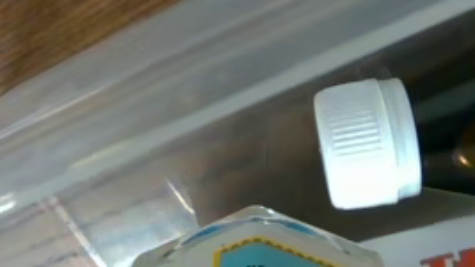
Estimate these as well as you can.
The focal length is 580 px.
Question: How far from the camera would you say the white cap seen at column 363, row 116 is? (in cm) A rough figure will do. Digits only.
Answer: 13

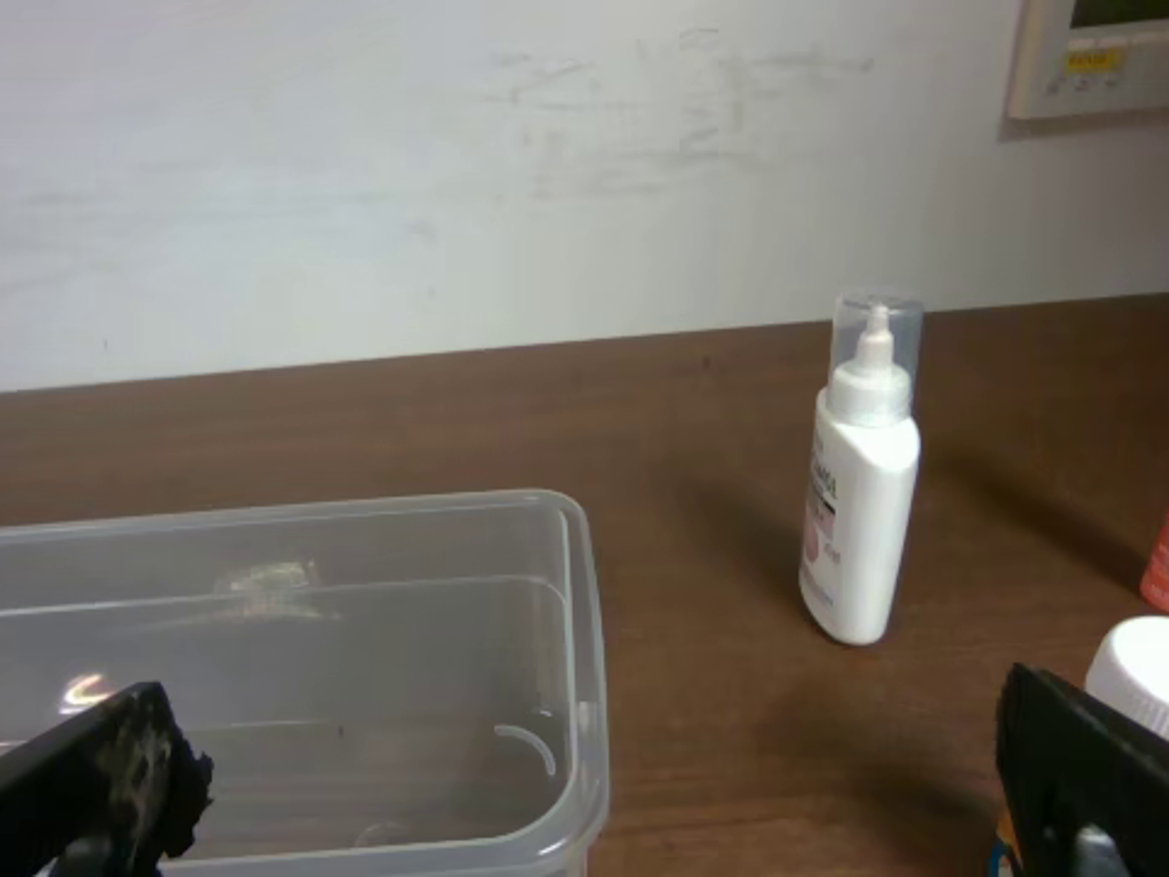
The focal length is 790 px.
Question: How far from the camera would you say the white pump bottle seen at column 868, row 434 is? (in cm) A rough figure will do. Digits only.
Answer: 28

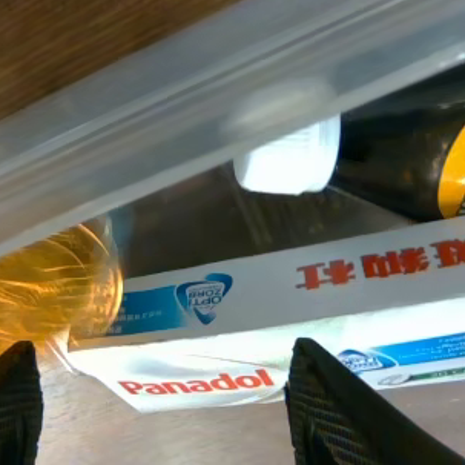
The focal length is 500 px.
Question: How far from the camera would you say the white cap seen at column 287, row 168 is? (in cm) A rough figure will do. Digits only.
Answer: 13

